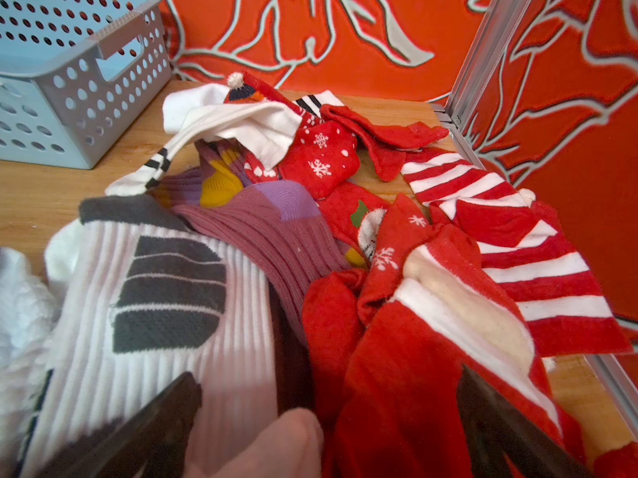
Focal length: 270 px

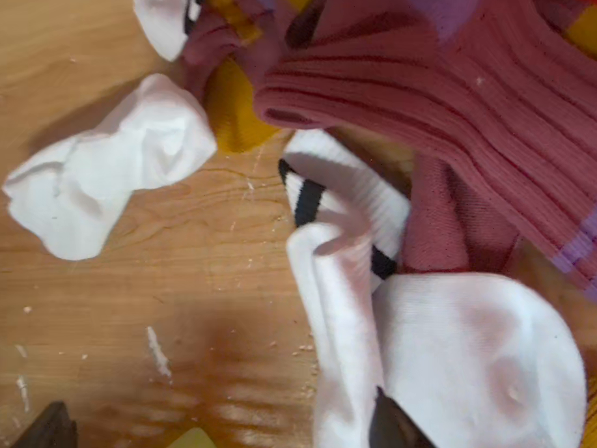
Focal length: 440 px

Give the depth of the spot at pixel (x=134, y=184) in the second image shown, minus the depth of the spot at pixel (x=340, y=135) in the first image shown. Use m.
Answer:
-0.051
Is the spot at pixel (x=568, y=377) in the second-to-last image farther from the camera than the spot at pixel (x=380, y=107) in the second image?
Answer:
yep
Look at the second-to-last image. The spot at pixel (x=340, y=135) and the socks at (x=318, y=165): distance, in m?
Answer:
0.050
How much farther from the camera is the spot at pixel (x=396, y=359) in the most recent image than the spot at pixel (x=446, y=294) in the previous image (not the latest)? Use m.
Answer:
0.066
